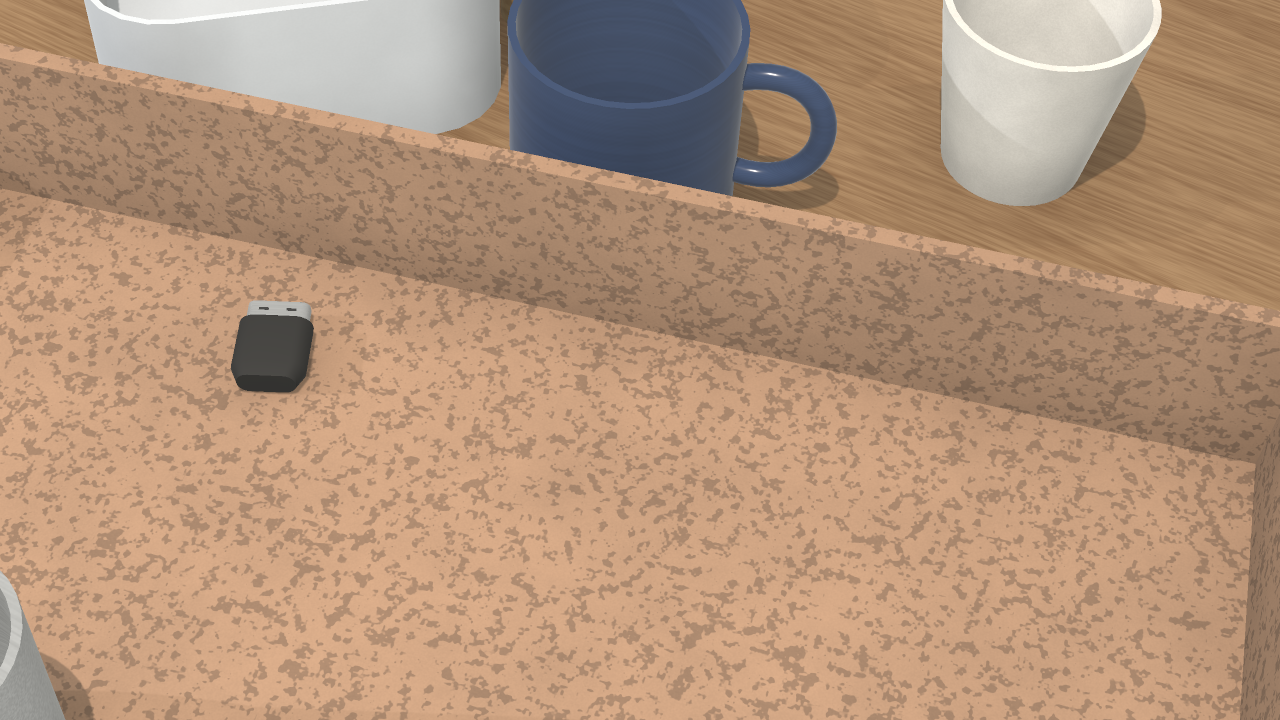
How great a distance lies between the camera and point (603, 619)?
64.1 centimetres

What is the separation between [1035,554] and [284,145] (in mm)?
303

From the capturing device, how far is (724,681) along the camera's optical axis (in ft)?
2.061

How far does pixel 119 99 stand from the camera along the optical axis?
699 mm

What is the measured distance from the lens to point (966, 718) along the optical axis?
62.3cm

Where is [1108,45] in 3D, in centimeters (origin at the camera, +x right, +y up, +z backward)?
(18.6, 12.5, -76.4)

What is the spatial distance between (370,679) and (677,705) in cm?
10.0

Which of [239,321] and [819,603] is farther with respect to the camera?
[239,321]

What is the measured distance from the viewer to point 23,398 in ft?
2.266

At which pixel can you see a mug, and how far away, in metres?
[646,71], 0.778 metres

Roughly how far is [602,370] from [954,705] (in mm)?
179

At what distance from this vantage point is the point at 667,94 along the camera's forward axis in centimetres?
78.4

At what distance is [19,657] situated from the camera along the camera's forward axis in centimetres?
52.6

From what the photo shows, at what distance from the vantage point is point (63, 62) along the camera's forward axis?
698mm

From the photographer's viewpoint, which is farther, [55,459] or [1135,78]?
[1135,78]

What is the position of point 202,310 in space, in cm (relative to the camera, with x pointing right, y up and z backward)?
(-16.4, 1.9, -72.0)

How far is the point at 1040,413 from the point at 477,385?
20.6 cm

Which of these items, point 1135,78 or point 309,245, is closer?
point 309,245
